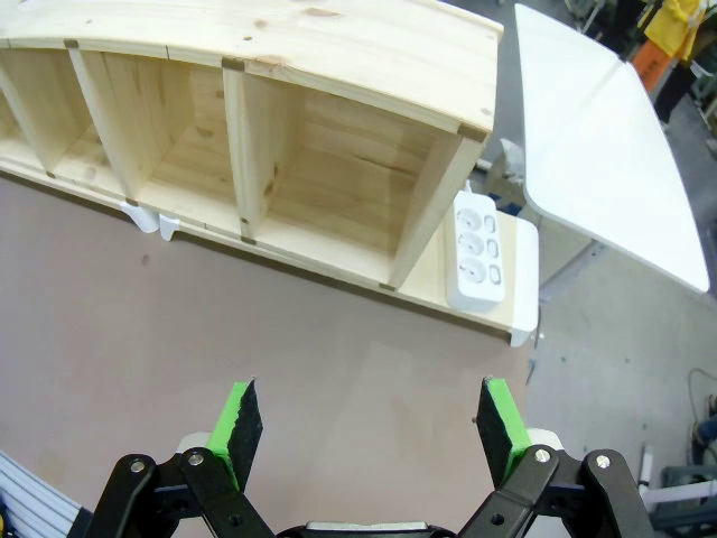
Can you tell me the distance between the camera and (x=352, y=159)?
58.4 cm

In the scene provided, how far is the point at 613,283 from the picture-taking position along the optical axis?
1849 millimetres

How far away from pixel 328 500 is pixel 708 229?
3427 mm

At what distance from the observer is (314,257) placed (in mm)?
506

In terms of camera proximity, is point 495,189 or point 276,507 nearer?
point 276,507

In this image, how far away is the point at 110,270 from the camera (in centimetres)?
51.6

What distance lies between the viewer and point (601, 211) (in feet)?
2.564

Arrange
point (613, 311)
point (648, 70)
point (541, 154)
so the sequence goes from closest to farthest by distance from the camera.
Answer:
1. point (541, 154)
2. point (613, 311)
3. point (648, 70)

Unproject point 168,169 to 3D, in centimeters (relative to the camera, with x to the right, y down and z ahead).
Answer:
(-27.5, -15.6, 52.9)

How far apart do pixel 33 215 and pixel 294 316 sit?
495 mm

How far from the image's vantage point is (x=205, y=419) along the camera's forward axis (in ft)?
1.503

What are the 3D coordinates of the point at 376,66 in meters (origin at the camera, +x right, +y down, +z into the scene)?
(0.014, -0.163, 0.285)

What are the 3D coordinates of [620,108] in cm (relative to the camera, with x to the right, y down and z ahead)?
(84.8, -55.2, 104.6)

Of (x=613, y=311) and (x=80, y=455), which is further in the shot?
(x=613, y=311)

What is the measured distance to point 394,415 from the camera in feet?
1.650

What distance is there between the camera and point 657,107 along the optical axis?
2.665m

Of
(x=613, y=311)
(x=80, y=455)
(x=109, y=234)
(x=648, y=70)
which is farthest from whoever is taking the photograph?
(x=648, y=70)

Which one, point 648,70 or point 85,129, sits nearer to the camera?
point 85,129

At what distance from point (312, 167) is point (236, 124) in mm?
238

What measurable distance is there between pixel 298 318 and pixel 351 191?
192 millimetres

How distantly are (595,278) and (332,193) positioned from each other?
1.789 m

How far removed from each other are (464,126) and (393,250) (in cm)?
26.8

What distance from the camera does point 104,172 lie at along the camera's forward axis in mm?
510
